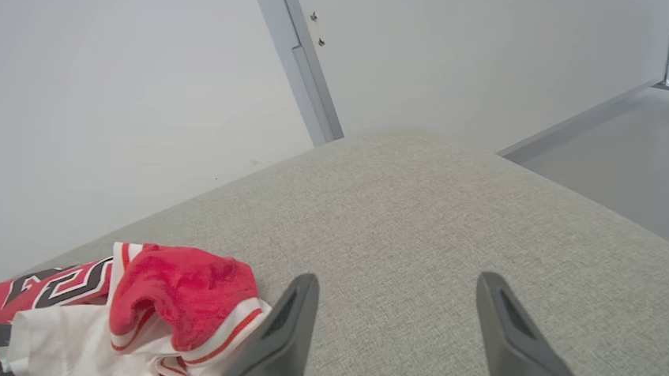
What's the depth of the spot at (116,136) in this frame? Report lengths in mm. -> Roughly 543 mm.
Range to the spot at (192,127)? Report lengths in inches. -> About 22.5 in from the camera.
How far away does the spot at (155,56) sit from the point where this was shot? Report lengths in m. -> I'd estimate 0.534 m.
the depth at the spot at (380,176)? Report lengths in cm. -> Estimated at 36.7 cm.
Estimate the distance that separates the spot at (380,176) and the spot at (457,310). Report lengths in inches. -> The distance is about 6.9 in.
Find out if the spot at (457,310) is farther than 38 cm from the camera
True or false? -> false
